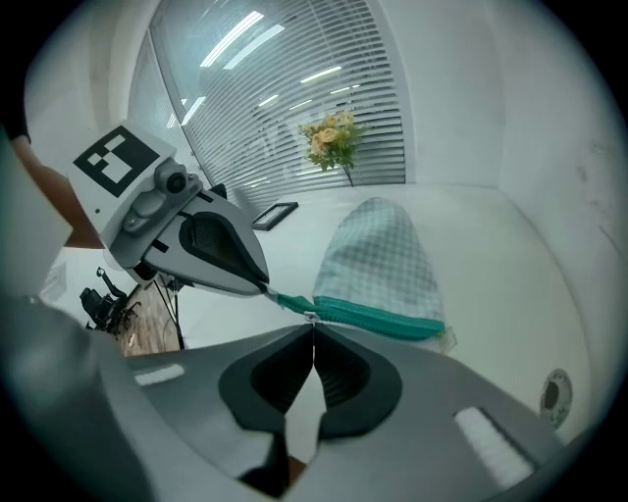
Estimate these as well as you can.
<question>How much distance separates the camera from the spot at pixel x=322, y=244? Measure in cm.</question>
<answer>30.1 centimeters.</answer>
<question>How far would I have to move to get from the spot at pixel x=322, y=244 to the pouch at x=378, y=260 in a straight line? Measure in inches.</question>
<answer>5.8 inches.</answer>
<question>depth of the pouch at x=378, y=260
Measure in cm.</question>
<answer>16.8 centimeters.</answer>
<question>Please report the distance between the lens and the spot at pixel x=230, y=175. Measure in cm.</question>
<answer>76.4 centimeters.</answer>
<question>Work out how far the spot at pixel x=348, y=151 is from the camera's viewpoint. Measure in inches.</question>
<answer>15.0 inches.</answer>
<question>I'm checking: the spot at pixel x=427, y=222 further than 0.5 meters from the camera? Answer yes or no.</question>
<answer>No.</answer>
